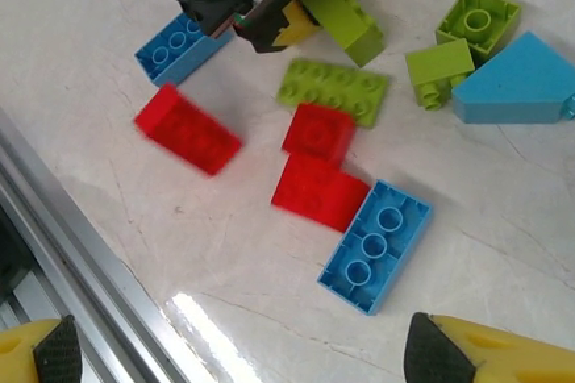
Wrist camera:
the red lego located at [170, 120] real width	3.0 centimetres
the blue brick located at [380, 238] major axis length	6.4 centimetres
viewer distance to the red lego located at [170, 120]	29.0 centimetres
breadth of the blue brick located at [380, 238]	3.3 centimetres
